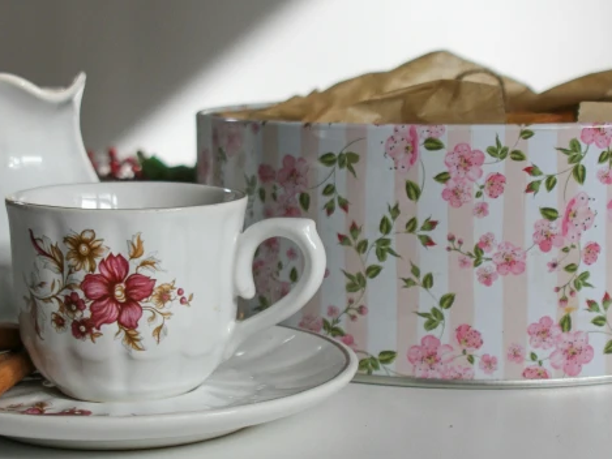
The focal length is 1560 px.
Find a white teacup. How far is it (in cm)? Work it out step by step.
Location: (142, 282)
Endpoints: (17, 292), (325, 266)
Size in pixels = √((325 - 17)² + (292 - 266)²) = 309 px
Actual size ≈ 10.1 cm
Depth = focal length × actual size / size in pixels = 1560 × 10.1 / 309 = 51.0 cm
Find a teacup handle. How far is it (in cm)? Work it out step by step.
Location: (302, 287)
Endpoints: (232, 351), (302, 219)
Size in pixels = √((302 - 232)² + (351 - 219)²) = 149 px
Actual size ≈ 5.1 cm
Depth = focal length × actual size / size in pixels = 1560 × 5.1 / 149 = 53.4 cm
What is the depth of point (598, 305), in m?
0.568
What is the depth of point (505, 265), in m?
0.561
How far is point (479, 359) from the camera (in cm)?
56.9
